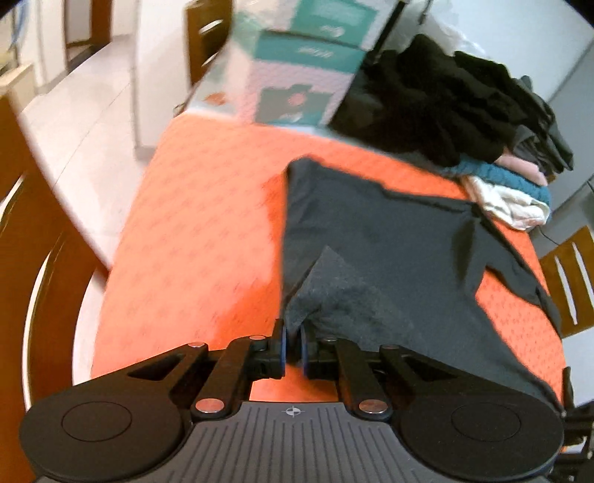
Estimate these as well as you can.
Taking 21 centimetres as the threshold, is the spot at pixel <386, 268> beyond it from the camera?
Yes.
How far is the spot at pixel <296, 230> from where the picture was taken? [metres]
0.272 metres.
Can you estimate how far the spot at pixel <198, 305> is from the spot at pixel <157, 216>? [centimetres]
9.9 centimetres.
